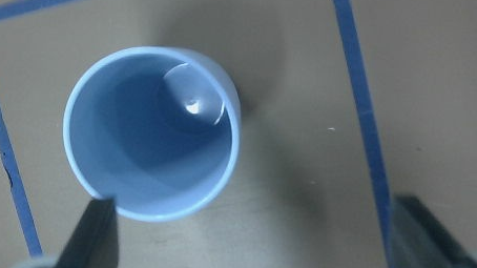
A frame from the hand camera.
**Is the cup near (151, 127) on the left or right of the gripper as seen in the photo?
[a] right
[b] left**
b

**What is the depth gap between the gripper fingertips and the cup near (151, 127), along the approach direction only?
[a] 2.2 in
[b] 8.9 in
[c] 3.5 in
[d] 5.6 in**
d

